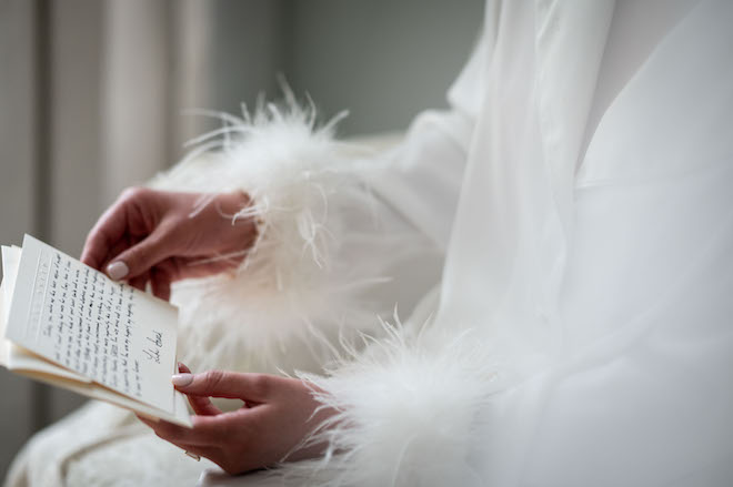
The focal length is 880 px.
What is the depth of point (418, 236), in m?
0.975
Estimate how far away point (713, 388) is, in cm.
63.0
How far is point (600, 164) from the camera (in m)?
0.710
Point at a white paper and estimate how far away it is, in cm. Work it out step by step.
Pixel: (94, 326)
Edge pixels: (17, 275), (179, 399)
Apparent size = √((179 - 17)² + (399 - 275)²) = 204 px
Real size ≈ 15.0 cm
Depth = focal length × real size / apparent size = 880 × 15.0 / 204 = 64.7 cm
